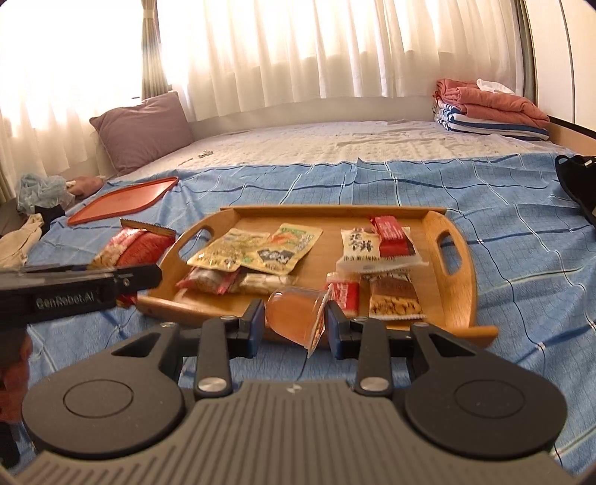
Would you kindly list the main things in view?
Gripper, snack packets, wooden tray, red tray, bed, cushion, folded bedding, curtains

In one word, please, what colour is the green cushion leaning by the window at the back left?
Mauve

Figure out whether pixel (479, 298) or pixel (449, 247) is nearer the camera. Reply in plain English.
Of pixel (449, 247) and pixel (479, 298), the shallower in depth is pixel (479, 298).

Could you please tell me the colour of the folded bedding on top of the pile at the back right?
Salmon pink

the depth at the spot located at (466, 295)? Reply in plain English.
Measured from the camera, the spot located at (466, 295) is 21.7 cm away.

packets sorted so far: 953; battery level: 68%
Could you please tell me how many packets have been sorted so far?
So far, 953 packets have been sorted.

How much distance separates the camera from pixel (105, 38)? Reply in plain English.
The range from the camera to pixel (105, 38) is 103.9 cm.

